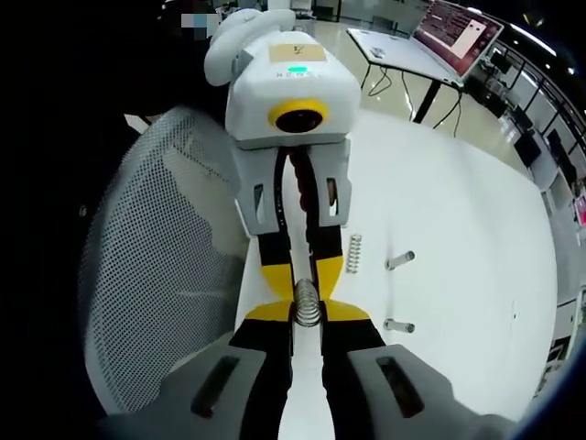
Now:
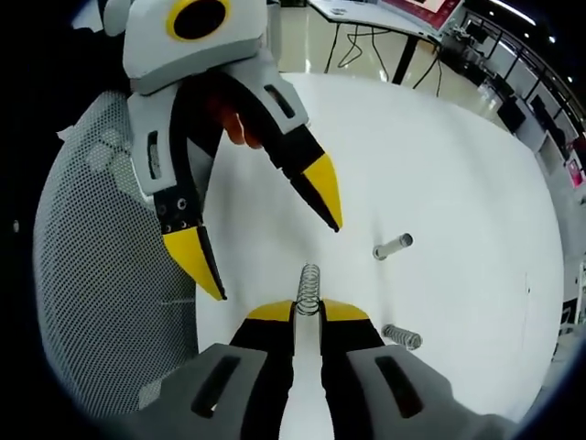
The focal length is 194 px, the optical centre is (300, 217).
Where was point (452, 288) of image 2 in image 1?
[443, 300]
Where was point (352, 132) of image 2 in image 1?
[378, 168]
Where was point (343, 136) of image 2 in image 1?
[371, 170]
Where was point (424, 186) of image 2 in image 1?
[429, 218]
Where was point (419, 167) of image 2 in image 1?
[428, 202]
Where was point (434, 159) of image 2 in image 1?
[441, 196]
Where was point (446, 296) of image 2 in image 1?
[437, 306]
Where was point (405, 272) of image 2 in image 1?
[406, 282]
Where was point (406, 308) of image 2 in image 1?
[405, 309]
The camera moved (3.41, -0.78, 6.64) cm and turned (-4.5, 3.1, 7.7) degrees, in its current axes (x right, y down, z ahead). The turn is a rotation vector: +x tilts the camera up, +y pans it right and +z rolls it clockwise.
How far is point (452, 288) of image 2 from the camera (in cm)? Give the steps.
Match in image 1: (443, 300)
Lens distortion: too large to triangulate
Depth ≈ 17.6 cm
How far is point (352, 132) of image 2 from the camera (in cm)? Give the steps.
Match in image 1: (378, 168)
Lens distortion: too large to triangulate
Depth ≈ 25.9 cm
